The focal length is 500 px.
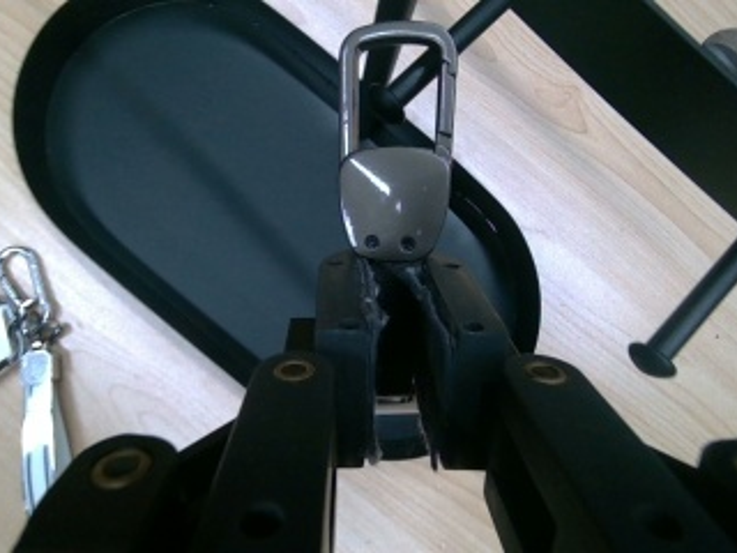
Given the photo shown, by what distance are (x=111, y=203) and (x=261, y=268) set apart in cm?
8.8

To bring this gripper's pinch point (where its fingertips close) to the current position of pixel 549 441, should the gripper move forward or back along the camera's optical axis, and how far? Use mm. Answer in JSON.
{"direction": "back", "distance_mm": 53}

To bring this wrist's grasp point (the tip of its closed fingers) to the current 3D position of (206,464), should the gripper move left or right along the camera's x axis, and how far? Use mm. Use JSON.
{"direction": "left", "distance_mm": 25}

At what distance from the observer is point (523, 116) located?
292 mm

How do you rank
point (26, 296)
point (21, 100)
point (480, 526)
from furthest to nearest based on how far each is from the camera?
point (480, 526)
point (26, 296)
point (21, 100)

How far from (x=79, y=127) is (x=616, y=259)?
31.0 centimetres

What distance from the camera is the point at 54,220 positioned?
0.793 ft

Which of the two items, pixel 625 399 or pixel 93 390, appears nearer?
pixel 93 390

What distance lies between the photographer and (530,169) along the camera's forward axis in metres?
0.292

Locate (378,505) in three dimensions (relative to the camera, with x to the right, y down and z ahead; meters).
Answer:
(0.006, 0.128, 0.279)

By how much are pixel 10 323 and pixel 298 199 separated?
0.531 feet

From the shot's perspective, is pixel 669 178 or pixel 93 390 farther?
pixel 669 178

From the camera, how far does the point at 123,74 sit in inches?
10.43

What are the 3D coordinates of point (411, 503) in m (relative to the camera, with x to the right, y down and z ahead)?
(0.024, 0.127, 0.281)

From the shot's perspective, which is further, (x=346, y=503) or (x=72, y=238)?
(x=346, y=503)

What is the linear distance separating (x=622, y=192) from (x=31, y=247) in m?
0.334

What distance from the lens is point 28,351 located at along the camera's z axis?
251mm

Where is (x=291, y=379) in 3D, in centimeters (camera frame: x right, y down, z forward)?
(-1.1, 1.5, 7.2)

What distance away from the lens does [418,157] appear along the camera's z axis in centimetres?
10.2

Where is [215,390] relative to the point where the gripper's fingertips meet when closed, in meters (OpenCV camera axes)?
(-0.088, 0.056, 0.158)

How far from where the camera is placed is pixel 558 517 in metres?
0.055

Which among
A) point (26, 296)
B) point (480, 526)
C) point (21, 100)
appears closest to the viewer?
point (21, 100)

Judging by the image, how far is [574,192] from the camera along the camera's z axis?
0.294 m

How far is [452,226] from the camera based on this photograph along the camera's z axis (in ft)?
0.924

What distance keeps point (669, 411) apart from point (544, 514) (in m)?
0.286

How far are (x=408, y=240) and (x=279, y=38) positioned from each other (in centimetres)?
21.0

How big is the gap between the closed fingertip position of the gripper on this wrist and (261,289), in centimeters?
17.1
